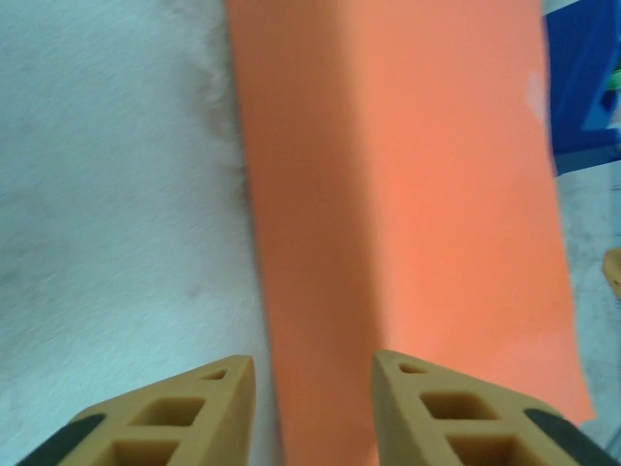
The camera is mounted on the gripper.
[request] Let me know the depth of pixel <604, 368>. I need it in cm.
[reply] Roughly 49.0 centimeters.
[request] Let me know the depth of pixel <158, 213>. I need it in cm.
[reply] Roughly 14.2 centimeters.
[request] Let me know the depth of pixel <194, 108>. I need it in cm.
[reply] Roughly 15.2 centimeters.
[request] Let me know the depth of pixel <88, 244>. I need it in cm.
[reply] Roughly 12.7 centimeters.
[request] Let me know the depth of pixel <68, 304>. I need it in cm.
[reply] Roughly 12.2 centimeters.
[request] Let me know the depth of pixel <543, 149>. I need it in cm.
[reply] Roughly 18.9 centimeters.
